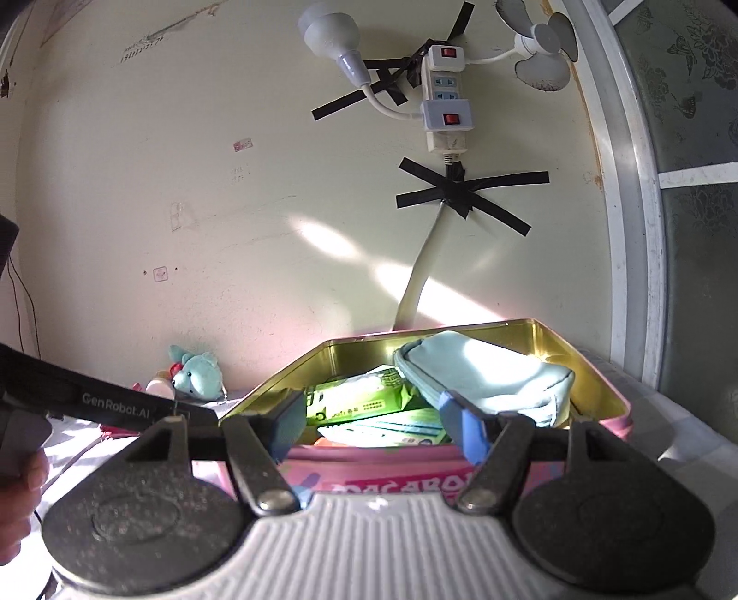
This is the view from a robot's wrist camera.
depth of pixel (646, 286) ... 41.5 centimetres.
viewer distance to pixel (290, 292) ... 50.4 centimetres.
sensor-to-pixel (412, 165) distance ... 45.1 centimetres.
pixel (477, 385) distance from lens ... 29.7 centimetres.
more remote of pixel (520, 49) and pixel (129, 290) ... Pixel (129, 290).
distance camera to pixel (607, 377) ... 34.7 centimetres.
